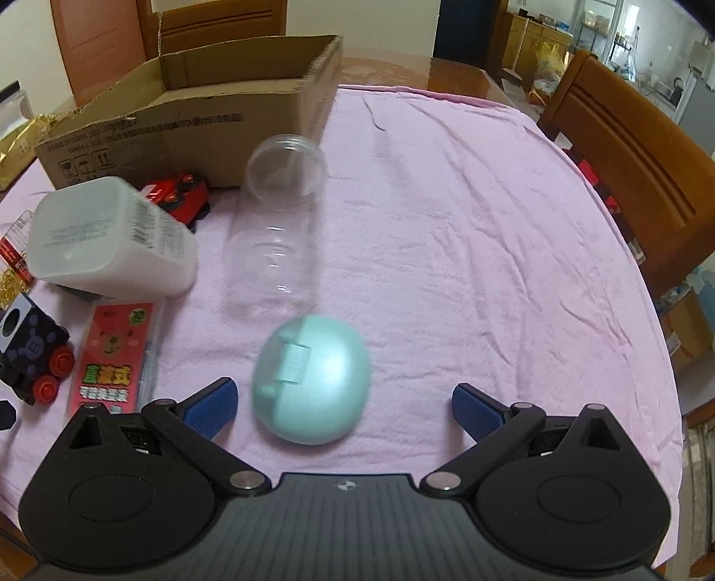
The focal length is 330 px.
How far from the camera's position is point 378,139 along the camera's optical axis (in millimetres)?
272

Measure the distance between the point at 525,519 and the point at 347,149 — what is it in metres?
0.28

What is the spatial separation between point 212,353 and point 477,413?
0.414ft

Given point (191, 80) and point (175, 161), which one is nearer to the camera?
point (175, 161)

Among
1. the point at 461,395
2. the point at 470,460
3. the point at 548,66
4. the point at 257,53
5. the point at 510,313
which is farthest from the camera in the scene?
the point at 548,66

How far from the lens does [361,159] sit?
25.3 centimetres

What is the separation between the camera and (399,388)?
0.498 ft

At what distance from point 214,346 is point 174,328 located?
0.03 meters

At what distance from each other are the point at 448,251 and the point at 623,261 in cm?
16.7

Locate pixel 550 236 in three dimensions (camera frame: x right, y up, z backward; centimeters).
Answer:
(15.0, 5.2, -21.0)

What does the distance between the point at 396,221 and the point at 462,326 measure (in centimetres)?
8.5

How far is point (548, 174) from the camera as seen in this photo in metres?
0.26

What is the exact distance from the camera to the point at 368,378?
0.459ft

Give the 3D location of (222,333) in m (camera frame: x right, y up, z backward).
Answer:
(-0.065, -0.014, -0.164)

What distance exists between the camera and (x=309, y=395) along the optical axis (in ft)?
0.42

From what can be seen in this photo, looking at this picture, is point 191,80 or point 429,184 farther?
point 191,80

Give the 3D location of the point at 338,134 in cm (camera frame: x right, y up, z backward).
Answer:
(-0.9, 15.8, -27.6)

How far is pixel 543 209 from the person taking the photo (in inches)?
8.94

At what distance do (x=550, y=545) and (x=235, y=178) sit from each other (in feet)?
0.80

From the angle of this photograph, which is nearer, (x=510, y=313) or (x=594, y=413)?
(x=594, y=413)

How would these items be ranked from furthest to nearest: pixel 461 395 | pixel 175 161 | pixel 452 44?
1. pixel 452 44
2. pixel 175 161
3. pixel 461 395

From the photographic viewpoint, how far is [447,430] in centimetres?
14.1

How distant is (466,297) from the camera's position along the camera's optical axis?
0.593ft
